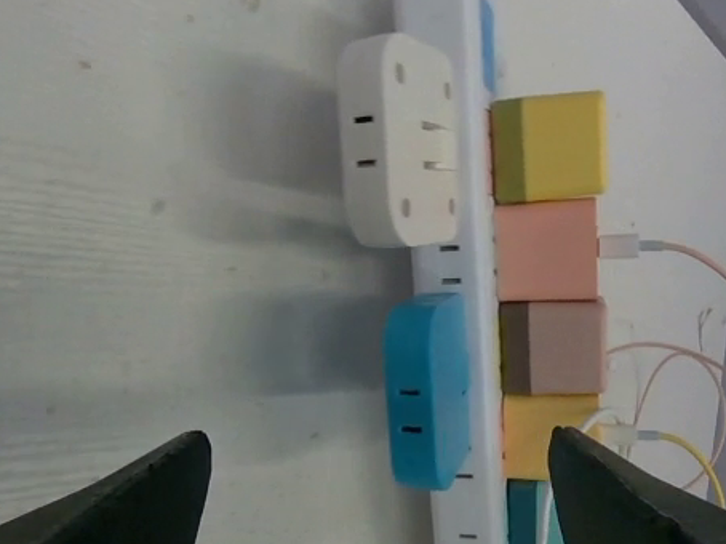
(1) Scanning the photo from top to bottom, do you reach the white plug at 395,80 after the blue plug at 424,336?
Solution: no
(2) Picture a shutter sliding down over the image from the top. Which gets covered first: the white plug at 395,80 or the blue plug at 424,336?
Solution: the white plug
